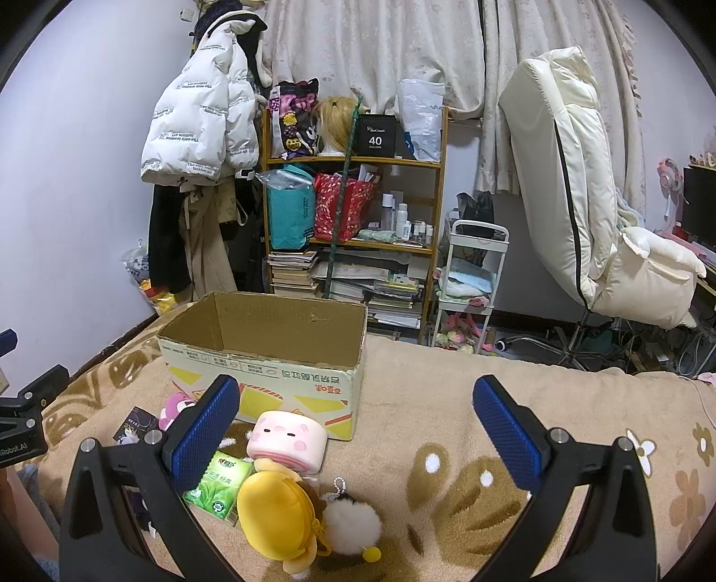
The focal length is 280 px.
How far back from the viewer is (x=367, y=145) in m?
0.892

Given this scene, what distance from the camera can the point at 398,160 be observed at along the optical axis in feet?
2.920

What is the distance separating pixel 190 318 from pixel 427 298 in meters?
0.919

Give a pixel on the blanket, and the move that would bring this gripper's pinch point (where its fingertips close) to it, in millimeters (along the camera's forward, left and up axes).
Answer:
(448, 403), offset (231, -129, -116)

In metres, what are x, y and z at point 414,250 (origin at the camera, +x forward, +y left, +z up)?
(1.004, -0.214, 0.176)

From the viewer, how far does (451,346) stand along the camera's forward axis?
1044 mm

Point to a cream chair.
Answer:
(595, 214)

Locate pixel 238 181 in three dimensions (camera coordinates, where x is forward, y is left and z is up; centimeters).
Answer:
(106.2, 52.3, 51.0)

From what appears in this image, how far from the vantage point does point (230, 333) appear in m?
0.418

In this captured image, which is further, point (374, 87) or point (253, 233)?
point (253, 233)

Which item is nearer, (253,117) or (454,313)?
(253,117)

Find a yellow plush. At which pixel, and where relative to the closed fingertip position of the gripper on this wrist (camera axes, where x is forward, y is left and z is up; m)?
[275, 513], offset (0.033, 0.065, -0.135)

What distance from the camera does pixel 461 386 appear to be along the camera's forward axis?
39.4 cm

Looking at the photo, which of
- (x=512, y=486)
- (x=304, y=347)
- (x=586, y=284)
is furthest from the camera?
(x=586, y=284)

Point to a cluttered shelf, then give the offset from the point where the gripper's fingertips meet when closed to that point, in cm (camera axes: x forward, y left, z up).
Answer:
(353, 214), offset (88.1, 1.3, 34.9)

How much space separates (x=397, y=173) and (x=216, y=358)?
45.17 inches

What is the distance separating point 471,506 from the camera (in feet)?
0.695

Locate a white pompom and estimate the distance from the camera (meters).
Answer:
(351, 523), 0.180 meters

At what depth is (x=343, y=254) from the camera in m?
1.140

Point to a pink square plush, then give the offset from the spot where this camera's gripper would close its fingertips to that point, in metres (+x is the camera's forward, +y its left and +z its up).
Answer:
(289, 440), offset (0.110, 0.067, -0.104)

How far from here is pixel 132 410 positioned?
10.11 inches

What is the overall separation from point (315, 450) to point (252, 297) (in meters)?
0.240

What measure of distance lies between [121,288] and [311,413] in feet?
4.008
